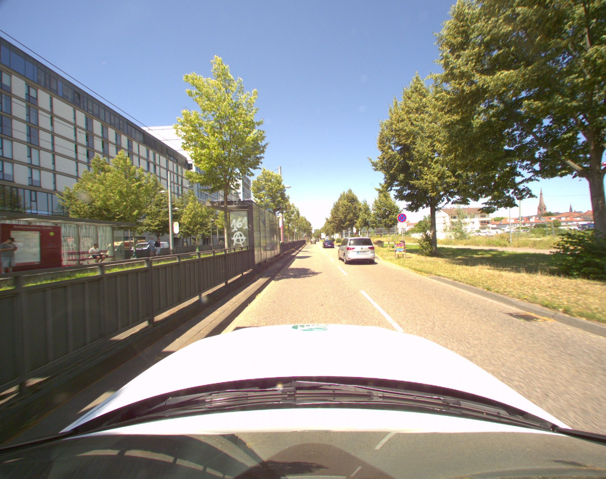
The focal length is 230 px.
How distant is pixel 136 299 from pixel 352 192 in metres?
47.7

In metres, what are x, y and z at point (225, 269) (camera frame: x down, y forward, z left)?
(0.85, 6.14, 2.20)

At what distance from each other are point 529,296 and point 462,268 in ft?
17.5

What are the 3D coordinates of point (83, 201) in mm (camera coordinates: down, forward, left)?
(-4096, 25609, 25229)

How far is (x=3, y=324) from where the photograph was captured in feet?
5.65

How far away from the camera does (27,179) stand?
31.4 meters

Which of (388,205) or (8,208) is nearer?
(388,205)

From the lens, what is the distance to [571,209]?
8165 mm

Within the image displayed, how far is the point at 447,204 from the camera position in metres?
17.1

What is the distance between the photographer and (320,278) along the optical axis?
9.11m

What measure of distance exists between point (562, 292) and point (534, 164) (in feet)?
20.4

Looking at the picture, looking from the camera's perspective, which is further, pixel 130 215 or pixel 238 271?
pixel 130 215

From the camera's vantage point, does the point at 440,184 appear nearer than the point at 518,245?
Yes

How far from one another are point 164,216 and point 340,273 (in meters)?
36.6

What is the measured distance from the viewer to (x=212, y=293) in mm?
5190

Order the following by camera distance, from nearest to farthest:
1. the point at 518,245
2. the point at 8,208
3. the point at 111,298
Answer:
1. the point at 111,298
2. the point at 518,245
3. the point at 8,208

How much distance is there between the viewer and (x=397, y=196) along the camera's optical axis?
65.3ft

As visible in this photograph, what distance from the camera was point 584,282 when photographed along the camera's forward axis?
632 cm

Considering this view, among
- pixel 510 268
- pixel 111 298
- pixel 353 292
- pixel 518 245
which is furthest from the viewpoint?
pixel 518 245

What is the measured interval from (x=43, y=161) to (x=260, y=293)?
16.9 ft

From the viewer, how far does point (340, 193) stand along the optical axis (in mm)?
58722

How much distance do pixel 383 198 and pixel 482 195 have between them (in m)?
17.1

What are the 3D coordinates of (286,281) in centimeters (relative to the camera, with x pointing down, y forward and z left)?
(159, 839, 77)
